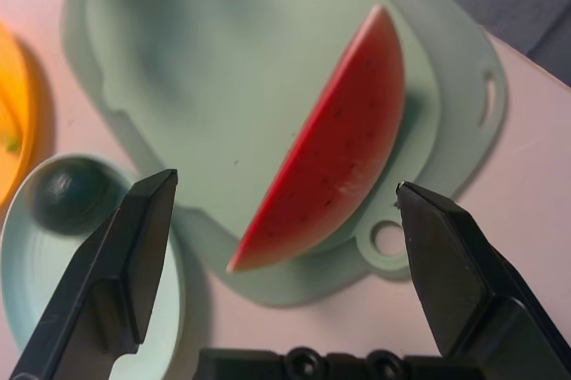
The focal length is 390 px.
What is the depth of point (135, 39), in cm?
30.4
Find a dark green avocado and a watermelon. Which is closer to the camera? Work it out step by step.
Dark green avocado: pixel (73, 193), depth ≈ 26.9 cm
Watermelon: pixel (332, 166), depth ≈ 18.3 cm
Depths: 18.3 < 26.9
Closer: watermelon
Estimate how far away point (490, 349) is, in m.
0.081
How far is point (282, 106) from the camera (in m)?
0.235
